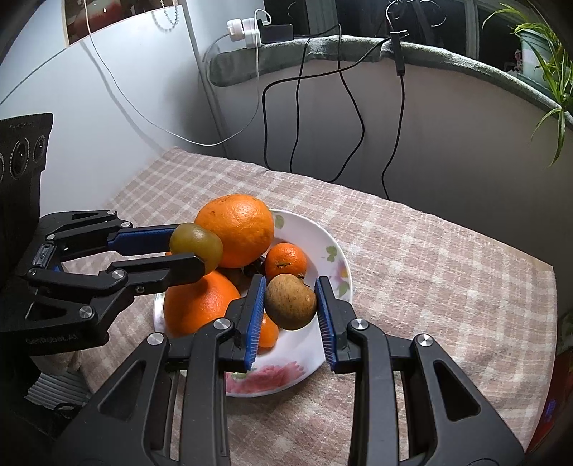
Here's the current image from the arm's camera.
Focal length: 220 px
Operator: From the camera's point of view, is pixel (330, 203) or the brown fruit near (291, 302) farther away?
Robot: Farther: pixel (330, 203)
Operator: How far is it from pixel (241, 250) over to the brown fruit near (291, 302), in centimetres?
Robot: 7.5 centimetres
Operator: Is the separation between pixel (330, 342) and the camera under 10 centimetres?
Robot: yes
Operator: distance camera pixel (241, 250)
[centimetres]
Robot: I'd say 16.4 centimetres.
